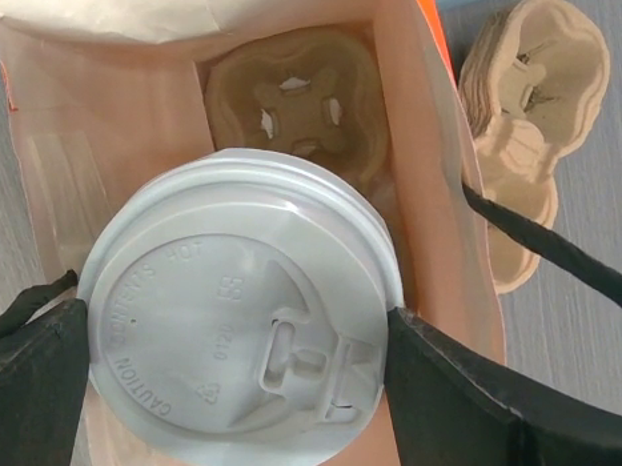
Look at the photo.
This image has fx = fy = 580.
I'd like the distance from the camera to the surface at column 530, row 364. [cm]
57 centimeters.
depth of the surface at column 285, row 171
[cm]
14 centimeters.
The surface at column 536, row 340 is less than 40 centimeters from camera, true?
No.
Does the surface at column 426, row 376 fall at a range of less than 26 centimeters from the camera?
Yes.
